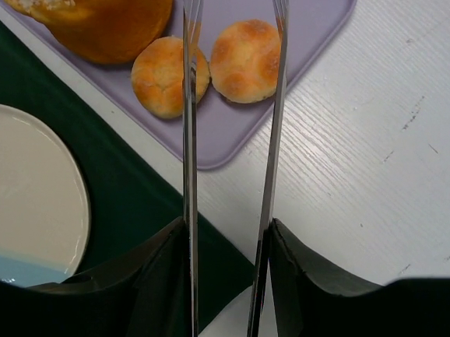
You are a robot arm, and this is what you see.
**Before I do anything, I need to know how wide the small roll at [246, 48] is.**
0.056 m

**Which is nearest the camera out of the plate at [40, 210] and the small roll at [246, 48]?**
The small roll

